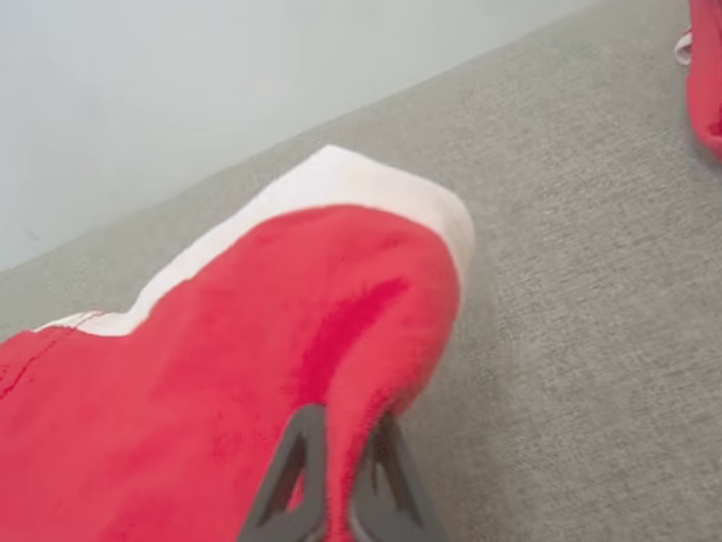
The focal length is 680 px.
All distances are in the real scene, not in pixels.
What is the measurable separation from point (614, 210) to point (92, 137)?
18.04 inches

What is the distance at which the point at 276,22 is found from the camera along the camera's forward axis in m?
0.50

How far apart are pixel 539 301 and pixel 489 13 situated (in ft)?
1.26

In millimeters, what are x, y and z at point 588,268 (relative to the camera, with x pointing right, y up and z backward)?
(59, 0, -179)

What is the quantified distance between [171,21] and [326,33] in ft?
0.35

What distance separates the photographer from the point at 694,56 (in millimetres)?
214

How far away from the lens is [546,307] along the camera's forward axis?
17.4 cm

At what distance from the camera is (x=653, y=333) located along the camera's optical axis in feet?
0.52

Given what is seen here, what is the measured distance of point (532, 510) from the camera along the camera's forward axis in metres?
0.14

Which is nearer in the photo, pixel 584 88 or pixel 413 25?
pixel 584 88

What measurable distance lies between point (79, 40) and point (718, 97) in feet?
1.44

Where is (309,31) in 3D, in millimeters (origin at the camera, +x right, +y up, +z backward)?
(-37, 169, -506)

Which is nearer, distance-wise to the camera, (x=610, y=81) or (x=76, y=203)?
(x=610, y=81)

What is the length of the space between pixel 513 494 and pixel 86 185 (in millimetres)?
514

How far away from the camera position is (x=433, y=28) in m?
0.51

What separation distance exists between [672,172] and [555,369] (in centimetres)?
7.6

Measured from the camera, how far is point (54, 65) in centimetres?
50.7

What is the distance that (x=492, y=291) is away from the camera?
184 mm

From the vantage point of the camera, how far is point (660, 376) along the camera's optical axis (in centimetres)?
14.9

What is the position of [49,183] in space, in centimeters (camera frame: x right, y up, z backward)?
(-25.4, 7.0, -56.5)
